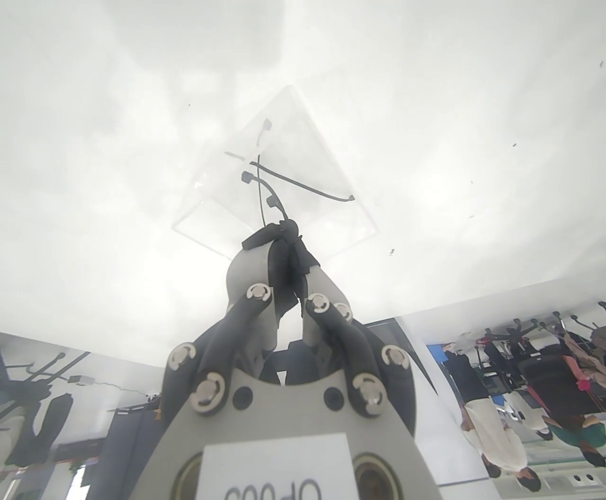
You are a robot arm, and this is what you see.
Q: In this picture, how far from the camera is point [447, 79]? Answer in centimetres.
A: 11.8 centimetres.
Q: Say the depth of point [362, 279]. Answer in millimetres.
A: Looks like 270 millimetres.
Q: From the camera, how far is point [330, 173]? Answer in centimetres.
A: About 15.3 centimetres.
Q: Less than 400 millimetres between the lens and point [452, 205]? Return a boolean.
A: true
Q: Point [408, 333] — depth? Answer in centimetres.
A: Its depth is about 50.7 centimetres.
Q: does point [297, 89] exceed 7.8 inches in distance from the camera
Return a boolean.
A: false
